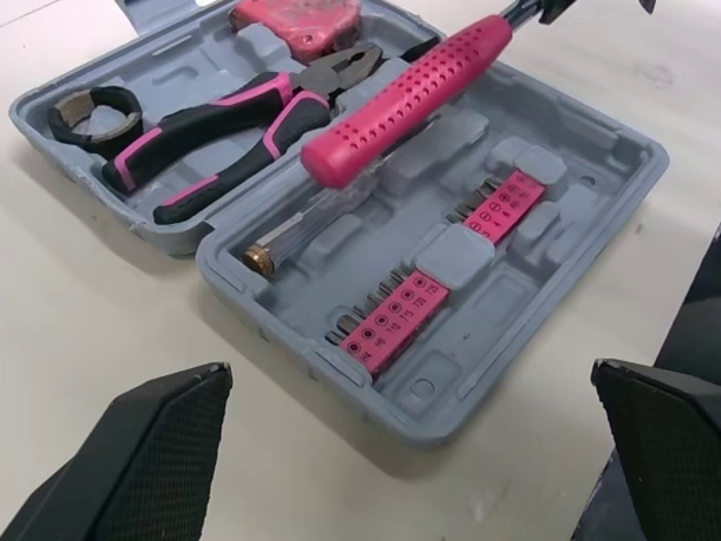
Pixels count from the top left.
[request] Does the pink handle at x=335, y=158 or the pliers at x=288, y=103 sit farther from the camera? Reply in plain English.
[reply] Looks like the pliers.
